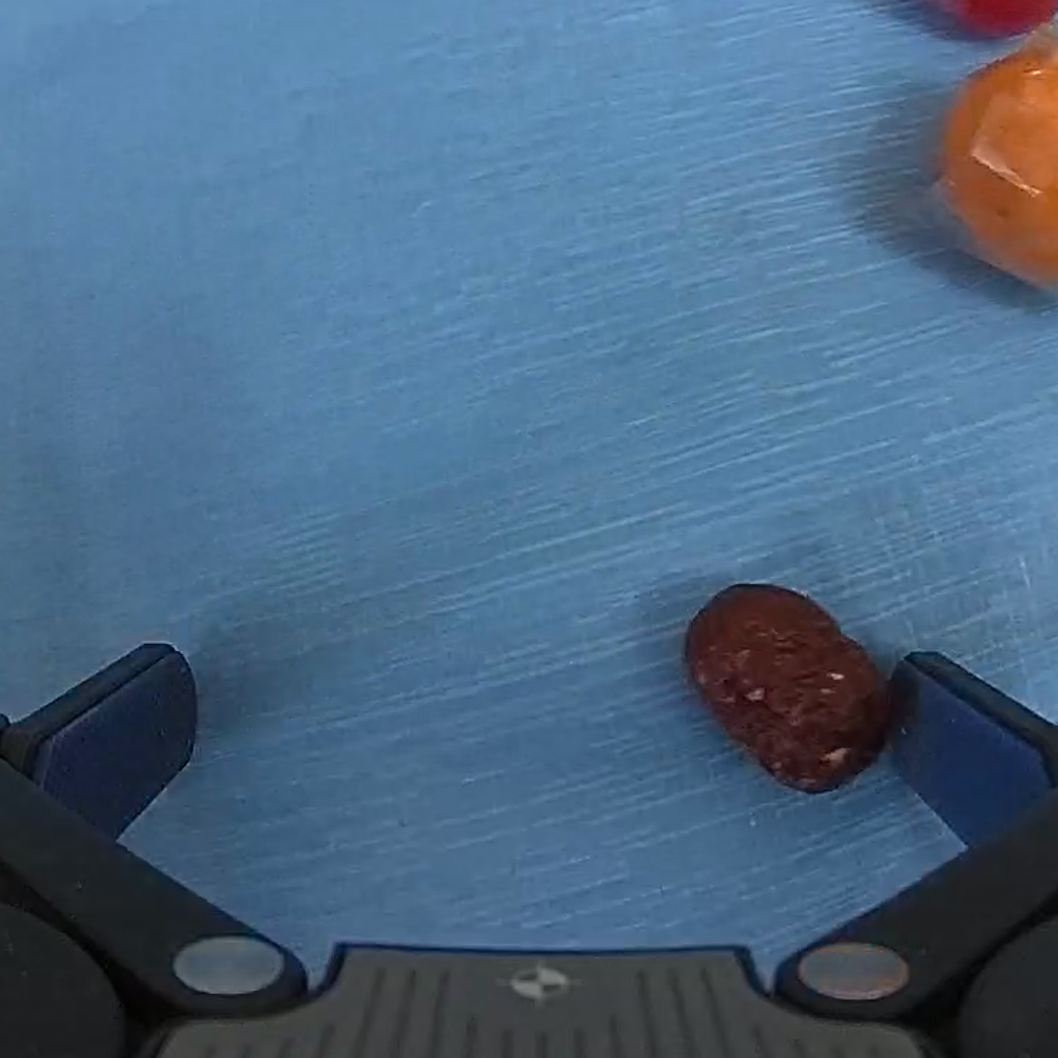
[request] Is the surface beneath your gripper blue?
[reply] Yes, it's blue.
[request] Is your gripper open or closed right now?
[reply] My gripper is open.
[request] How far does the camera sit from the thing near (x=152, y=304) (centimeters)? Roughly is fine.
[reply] 16 cm.
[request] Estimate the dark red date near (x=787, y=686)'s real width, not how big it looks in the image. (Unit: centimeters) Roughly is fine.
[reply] 2 cm.
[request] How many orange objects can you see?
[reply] There is one orange object.
